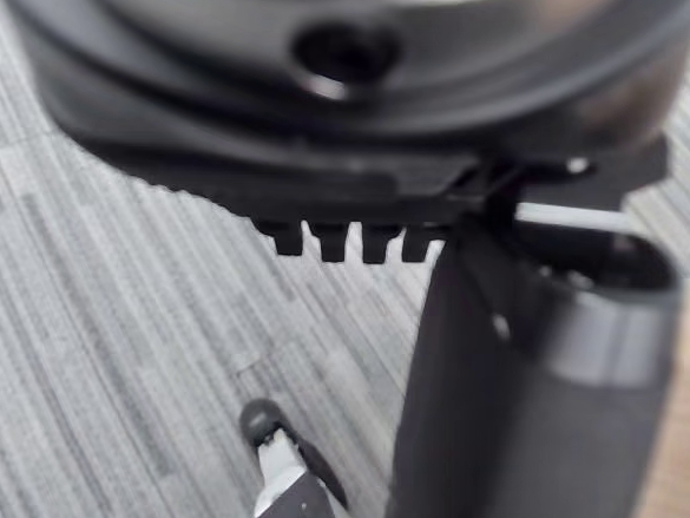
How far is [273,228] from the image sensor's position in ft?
0.32

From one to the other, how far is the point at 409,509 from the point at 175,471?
491 mm

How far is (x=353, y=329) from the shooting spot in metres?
0.53

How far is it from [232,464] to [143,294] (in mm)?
256

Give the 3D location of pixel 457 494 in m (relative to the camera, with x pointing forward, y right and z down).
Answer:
(0.051, 0.017, 0.036)

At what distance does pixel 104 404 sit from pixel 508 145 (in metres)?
0.55

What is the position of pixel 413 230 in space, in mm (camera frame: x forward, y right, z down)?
(102, 20, -8)

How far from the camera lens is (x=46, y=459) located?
0.42 metres

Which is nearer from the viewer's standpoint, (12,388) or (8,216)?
(12,388)

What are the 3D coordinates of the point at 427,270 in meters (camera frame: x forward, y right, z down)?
(0.573, 0.137, 0.021)

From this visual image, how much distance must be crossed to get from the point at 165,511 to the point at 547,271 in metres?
0.55

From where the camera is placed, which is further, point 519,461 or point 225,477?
point 225,477

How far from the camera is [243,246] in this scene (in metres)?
0.53

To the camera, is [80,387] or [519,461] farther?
[80,387]

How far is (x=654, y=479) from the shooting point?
0.39 metres

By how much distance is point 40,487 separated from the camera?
41.0cm

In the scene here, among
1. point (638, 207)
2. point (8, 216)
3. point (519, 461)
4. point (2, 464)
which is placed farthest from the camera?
point (638, 207)

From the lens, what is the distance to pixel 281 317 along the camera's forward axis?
511 millimetres

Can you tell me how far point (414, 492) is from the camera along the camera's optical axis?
0.200ft

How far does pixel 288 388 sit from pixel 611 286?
0.49 meters

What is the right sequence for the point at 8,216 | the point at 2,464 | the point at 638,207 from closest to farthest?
the point at 2,464 → the point at 8,216 → the point at 638,207

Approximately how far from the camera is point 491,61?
46 mm

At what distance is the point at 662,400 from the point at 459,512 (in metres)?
0.03
